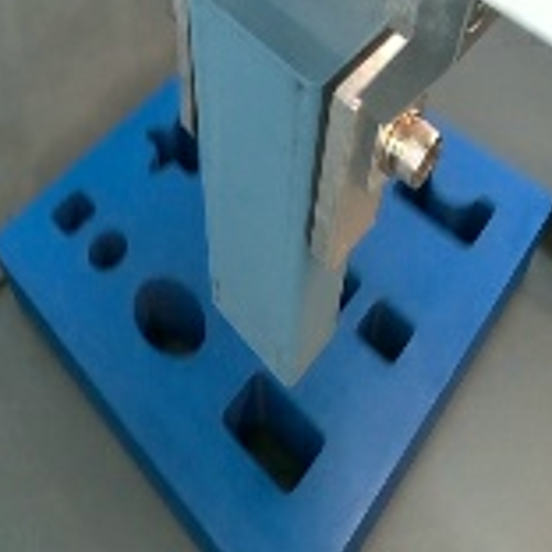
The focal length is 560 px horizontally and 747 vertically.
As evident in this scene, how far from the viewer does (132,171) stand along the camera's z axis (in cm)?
32.9

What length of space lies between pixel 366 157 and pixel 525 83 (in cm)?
37.4

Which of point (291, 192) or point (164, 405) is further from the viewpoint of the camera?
point (164, 405)

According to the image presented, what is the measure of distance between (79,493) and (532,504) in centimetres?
23.3

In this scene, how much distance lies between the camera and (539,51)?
45.8cm

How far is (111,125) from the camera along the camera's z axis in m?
0.390

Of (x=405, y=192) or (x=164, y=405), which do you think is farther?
(x=405, y=192)

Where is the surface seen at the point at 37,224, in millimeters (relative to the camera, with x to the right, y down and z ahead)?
(-137, -22, 309)

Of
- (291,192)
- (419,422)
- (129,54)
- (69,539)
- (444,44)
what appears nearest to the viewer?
(444,44)

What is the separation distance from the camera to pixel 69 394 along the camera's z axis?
1.031 ft

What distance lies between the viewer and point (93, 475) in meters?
0.291

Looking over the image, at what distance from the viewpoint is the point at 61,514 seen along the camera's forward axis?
0.925 feet

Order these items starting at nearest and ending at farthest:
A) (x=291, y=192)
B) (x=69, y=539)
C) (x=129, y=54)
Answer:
(x=291, y=192)
(x=69, y=539)
(x=129, y=54)

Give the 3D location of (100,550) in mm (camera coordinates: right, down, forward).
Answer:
(-89, 104, 274)

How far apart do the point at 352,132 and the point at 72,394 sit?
0.832 feet

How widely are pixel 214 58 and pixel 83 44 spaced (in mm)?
285

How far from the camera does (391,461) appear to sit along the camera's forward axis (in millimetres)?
245

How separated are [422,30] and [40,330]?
0.294m

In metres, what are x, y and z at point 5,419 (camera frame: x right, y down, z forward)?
(-0.155, 0.062, 0.307)

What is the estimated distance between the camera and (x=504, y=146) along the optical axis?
1.332 feet

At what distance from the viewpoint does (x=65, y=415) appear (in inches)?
12.14

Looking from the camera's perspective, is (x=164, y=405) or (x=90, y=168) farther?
(x=90, y=168)

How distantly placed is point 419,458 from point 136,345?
6.05 inches
